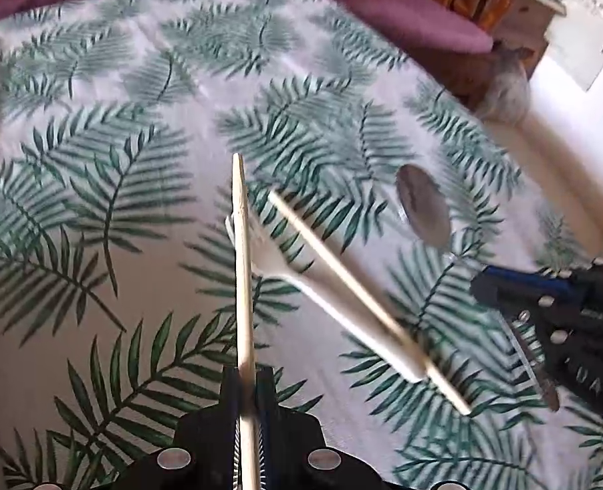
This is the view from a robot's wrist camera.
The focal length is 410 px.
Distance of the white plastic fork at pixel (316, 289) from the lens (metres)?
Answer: approximately 0.247 m
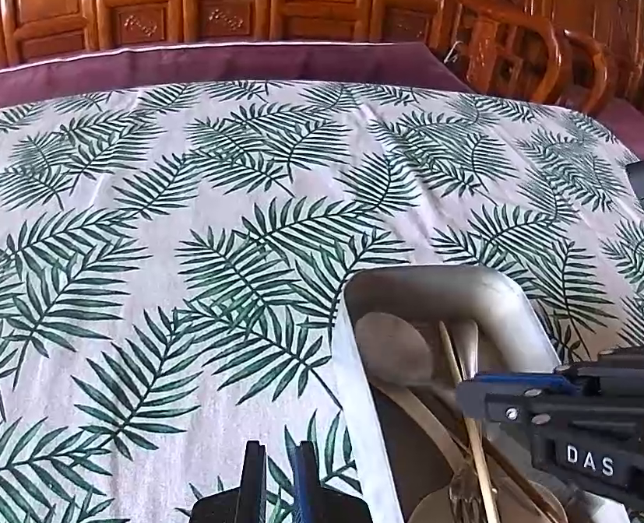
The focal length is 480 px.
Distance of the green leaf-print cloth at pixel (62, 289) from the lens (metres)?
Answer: approximately 0.312 m
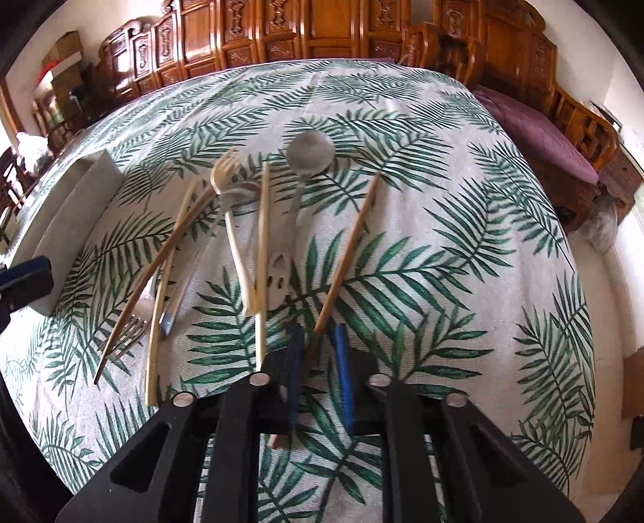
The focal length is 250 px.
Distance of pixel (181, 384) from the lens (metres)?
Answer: approximately 0.118 m
